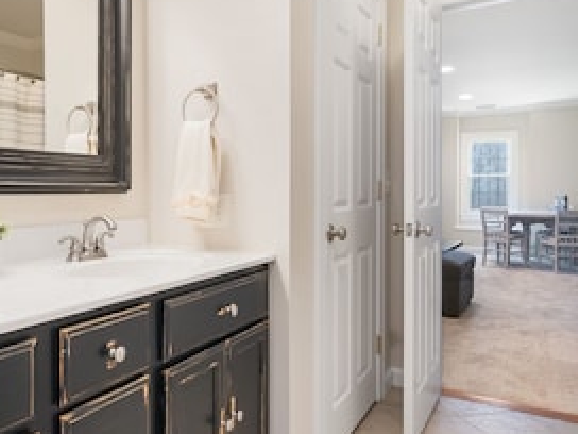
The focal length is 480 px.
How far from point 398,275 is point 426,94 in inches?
42.2

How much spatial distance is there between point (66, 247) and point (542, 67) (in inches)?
240

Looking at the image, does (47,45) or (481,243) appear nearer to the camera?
(47,45)

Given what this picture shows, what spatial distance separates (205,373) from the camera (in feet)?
4.19

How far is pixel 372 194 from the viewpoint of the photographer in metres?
2.51

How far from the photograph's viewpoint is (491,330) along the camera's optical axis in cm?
410

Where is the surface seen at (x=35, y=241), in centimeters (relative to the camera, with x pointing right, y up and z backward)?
(-79, -7, -135)

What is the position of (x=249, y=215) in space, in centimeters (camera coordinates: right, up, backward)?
(-16, 1, -164)

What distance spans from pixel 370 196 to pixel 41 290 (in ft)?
5.88

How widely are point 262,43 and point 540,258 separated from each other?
766 cm

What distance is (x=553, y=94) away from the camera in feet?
25.6

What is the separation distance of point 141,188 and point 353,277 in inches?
40.2

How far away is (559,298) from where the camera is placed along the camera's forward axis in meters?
5.38

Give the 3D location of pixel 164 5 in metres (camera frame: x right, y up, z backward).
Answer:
(-0.49, 0.81, -1.71)

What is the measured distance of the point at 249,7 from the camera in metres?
1.58

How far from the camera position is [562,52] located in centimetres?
542

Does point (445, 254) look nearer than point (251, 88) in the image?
No

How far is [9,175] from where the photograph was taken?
1.27m

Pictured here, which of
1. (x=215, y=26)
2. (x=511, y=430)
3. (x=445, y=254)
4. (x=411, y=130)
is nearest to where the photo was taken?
(x=215, y=26)

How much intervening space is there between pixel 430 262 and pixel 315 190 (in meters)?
0.92

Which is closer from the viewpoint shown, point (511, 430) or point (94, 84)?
point (94, 84)

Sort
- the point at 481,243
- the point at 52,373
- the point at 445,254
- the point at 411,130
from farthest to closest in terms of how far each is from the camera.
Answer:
the point at 481,243 → the point at 445,254 → the point at 411,130 → the point at 52,373

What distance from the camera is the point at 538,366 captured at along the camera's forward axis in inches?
131
